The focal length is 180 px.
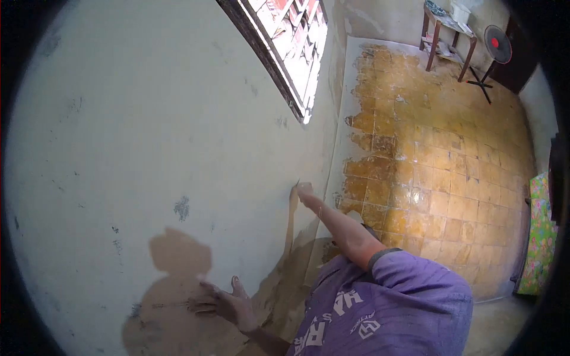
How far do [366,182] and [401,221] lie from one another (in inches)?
17.52

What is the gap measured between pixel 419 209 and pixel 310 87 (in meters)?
1.25

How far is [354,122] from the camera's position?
4.912 ft

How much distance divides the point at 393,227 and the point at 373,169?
50.9cm

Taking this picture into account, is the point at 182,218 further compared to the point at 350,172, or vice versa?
the point at 350,172

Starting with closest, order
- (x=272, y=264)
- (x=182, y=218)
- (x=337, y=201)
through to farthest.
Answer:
(x=182, y=218) < (x=272, y=264) < (x=337, y=201)

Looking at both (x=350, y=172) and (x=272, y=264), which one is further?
(x=350, y=172)

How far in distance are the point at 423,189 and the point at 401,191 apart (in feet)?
0.68

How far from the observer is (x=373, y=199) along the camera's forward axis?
4.350 ft

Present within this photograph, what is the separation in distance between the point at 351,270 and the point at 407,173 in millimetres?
1220

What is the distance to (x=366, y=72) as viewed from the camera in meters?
1.51

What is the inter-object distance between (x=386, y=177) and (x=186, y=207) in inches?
56.72

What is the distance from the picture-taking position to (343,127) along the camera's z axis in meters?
1.52

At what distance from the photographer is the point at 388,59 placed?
1.43 m

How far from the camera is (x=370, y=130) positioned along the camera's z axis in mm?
1446

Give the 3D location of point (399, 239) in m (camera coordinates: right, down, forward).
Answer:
(0.916, 0.483, 1.203)

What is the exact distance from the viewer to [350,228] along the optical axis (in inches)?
16.37

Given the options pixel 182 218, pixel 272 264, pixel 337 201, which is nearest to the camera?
pixel 182 218

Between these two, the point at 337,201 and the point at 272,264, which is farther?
the point at 337,201

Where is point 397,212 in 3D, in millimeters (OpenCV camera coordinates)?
(890, 265, 1240)

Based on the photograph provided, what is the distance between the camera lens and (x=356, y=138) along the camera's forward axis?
1463mm

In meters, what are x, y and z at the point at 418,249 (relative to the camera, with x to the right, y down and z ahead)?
(1.099, 0.577, 1.121)

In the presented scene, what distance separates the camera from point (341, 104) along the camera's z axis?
1.55 m
